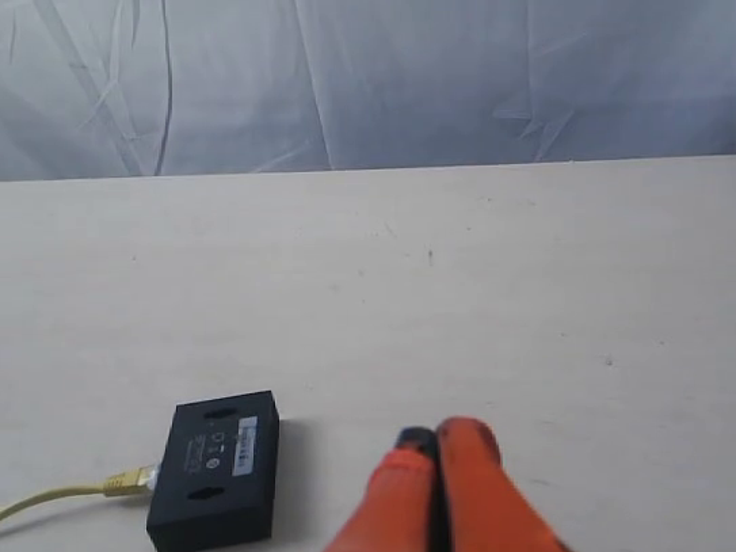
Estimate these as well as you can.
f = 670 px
**Tell me the distance from the viewpoint to the box at pixel (218,467). Use mm. Return JSON.**
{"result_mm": 329}

**Could you tell me the width of the box at pixel (218,467)? Use mm. Return JSON.**
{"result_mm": 57}

